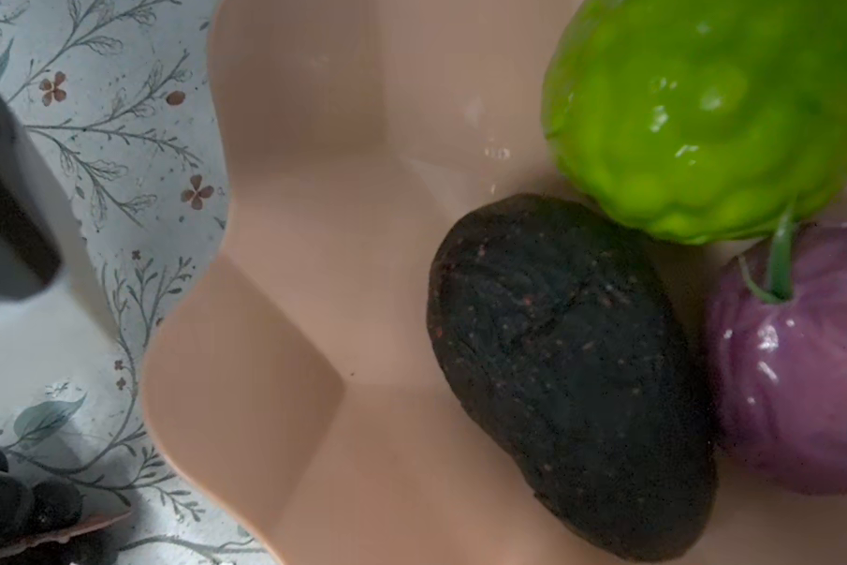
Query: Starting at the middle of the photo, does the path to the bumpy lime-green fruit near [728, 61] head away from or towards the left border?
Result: Away from
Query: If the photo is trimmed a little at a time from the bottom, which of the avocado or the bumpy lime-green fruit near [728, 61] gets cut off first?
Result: The avocado
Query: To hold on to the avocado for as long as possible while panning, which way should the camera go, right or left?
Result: Right
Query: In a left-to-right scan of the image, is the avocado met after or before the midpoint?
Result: After
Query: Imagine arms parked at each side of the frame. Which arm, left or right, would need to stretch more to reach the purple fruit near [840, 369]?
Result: Left
